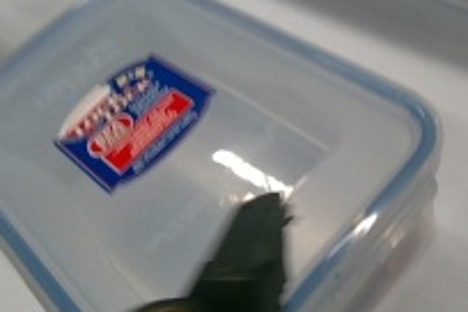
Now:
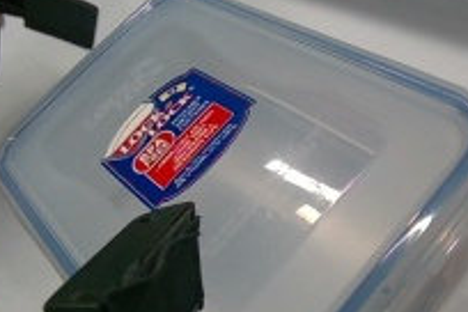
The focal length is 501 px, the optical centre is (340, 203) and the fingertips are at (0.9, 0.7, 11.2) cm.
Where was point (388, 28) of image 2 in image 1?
[344, 29]
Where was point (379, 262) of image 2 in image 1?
[330, 252]
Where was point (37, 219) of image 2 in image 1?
out of view
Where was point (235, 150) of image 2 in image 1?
[194, 139]
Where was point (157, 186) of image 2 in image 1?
[114, 171]
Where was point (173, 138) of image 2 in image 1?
[131, 123]
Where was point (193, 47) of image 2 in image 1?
[153, 32]
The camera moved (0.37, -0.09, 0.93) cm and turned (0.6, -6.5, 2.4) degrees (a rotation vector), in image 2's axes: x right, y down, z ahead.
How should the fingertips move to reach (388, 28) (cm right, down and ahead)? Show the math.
In image 1: (344, 29)
Lens distortion: small
Without the rotation = (344, 29) rotated by (-0.6, 6.5, -2.4) degrees = (394, 33)
Parallax in x = 394 − 388 = 6 px, too small to triangulate
Depth ≈ 27.7 cm
Right of the camera = (x − centre x) × depth ÷ focal length = (388 − 340) × 27.7 ÷ 501 = 2.7 cm
Down from the camera = (y − centre y) × depth ÷ focal length = (28 − 203) × 27.7 ÷ 501 = -9.7 cm
From the fingertips = (right, down, depth) − fingertips = (2.7, -9.7, 27.7) − (0.9, 0.7, 11.2) = (1.8, -10.4, 16.5) cm
Would closing now pinch that exact spot? no
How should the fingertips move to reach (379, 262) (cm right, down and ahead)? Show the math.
In image 1: (330, 252)
Lens distortion: small
Without the rotation = (330, 252) rotated by (-0.6, 6.5, -2.4) degrees = (389, 257)
Parallax in x = 389 − 379 = 10 px
Pixels from centre = 389 − 340 = 49 px
Depth = (focal length × move right − pixels from centre × move ahead) ÷ parallax = (501 × 0.37 − 49 × 0.93) ÷ 10 = (185.37 − 45.57) ÷ 10 = 139.8 ÷ 10 = 14.0 cm
Right of the camera = (x − centre x) × depth ÷ focal length = (379 − 340) × 14.0 ÷ 501 = 1.1 cm
Down from the camera = (y − centre y) × depth ÷ focal length = (262 − 203) × 14.0 ÷ 501 = 1.6 cm
From the fingertips = (right, down, depth) − fingertips = (1.1, 1.6, 14.0) − (0.9, 0.7, 11.2) = (0.2, 0.9, 2.8) cm
Would closing now pinch that exact spot? no
